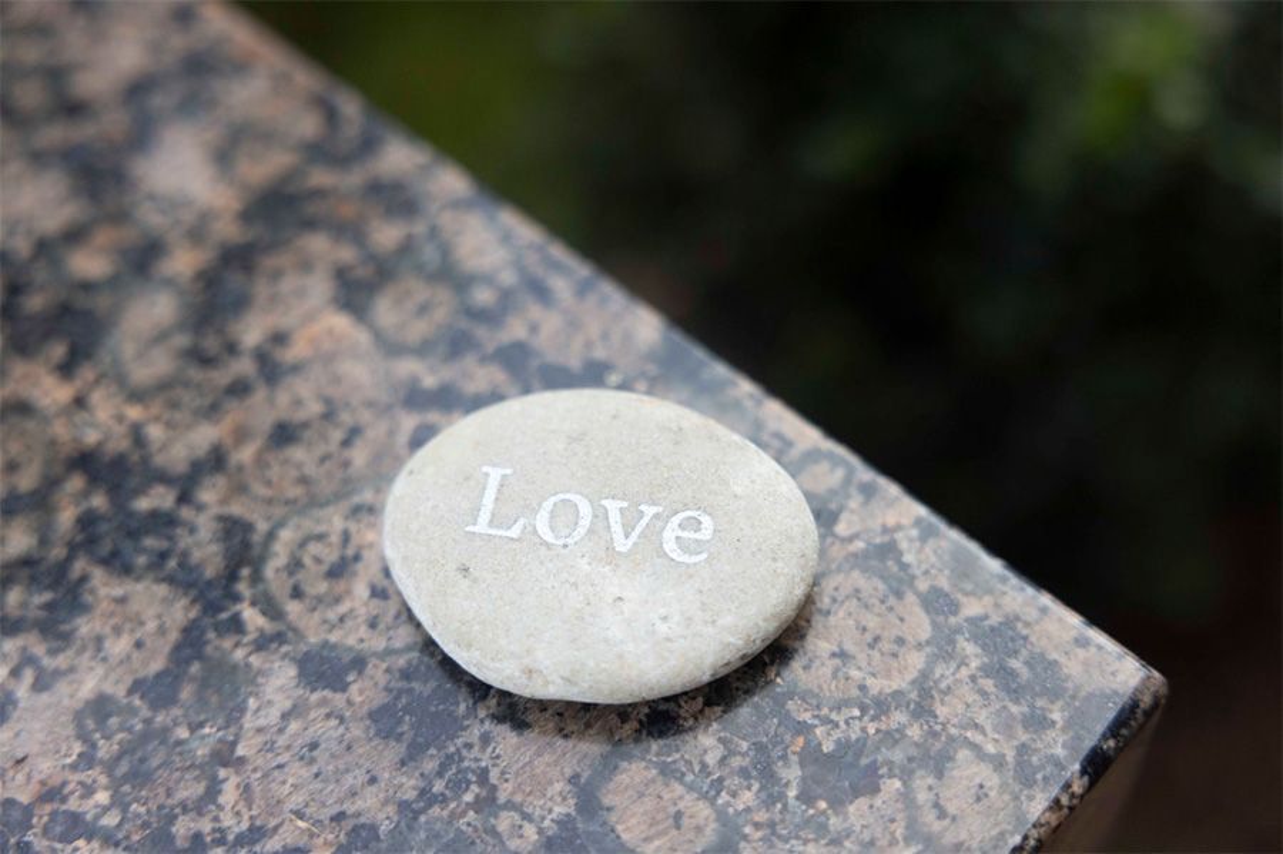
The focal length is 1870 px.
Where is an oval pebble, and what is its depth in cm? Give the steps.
Pixel: (598, 548)
Opposite edges: (384, 531), (816, 561)
Size in the image = sqrt((816 - 384)^2 + (561 - 531)^2) = 433 px
Physical size: about 5.8 cm
Depth = focal length * physical size / size in the image = 1870 * 5.8 / 433 = 25.0 cm
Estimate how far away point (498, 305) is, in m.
0.305
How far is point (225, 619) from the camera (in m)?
0.262
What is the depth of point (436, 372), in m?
0.295
